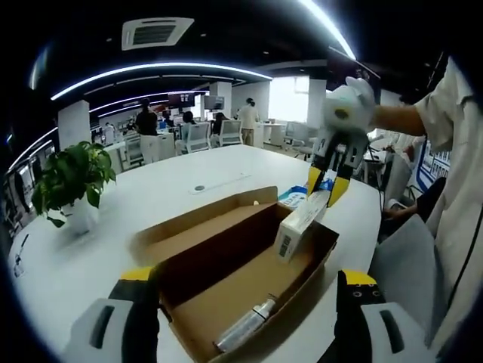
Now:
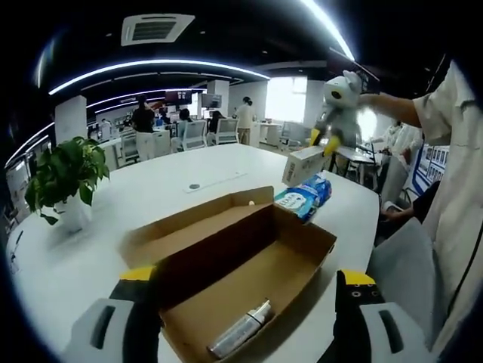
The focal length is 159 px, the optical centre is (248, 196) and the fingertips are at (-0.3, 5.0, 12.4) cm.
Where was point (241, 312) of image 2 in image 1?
[246, 308]
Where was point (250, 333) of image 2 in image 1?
[255, 327]
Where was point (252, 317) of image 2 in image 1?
[257, 313]
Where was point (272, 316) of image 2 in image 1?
[276, 311]
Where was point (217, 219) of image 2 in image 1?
[222, 219]
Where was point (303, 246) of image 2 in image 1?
[306, 243]
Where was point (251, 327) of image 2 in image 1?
[256, 323]
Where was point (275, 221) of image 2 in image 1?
[279, 220]
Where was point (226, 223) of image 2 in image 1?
[231, 223]
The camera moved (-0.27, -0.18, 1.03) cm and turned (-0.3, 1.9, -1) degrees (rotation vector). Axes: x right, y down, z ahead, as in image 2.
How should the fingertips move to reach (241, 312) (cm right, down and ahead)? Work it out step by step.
Match in image 1: (246, 308)
Lens distortion: too large to triangulate
Depth by eye ≈ 20.5 cm
Right of the camera ≈ -1.2 cm
Down from the camera ≈ 18.5 cm
Offset = (right, down, depth) - fingertips = (-1.2, 18.5, 20.5) - (-0.3, 5.0, 12.4) = (-0.9, 13.5, 8.1) cm
Between the fingers? no
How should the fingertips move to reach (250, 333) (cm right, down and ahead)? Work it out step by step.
Match in image 1: (255, 327)
Lens distortion: too large to triangulate
Depth by eye ≈ 15.6 cm
Right of the camera ≈ 0.2 cm
Down from the camera ≈ 18.3 cm
Offset = (right, down, depth) - fingertips = (0.2, 18.3, 15.6) - (-0.3, 5.0, 12.4) = (0.5, 13.3, 3.2) cm
Between the fingers? no
